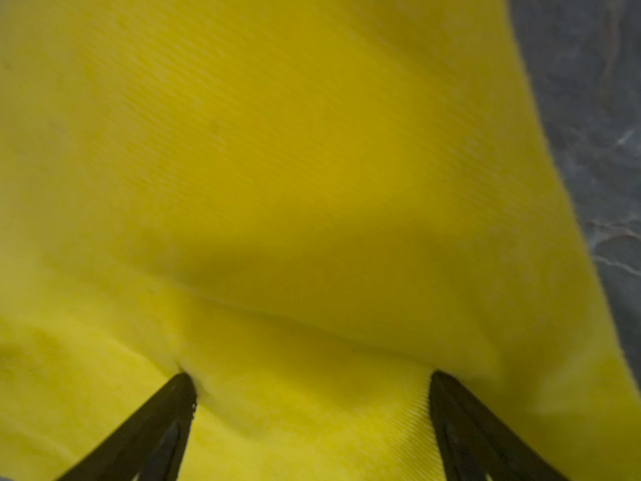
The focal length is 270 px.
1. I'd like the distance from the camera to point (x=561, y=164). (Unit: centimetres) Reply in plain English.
Roughly 8.8 centimetres.
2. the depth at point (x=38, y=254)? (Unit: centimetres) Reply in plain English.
Around 8.1 centimetres.
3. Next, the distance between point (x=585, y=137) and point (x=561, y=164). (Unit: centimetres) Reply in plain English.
It's about 0.9 centimetres.
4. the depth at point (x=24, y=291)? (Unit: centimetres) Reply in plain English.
Depth: 8.6 centimetres.
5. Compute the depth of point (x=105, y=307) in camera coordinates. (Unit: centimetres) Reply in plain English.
Around 8.9 centimetres.
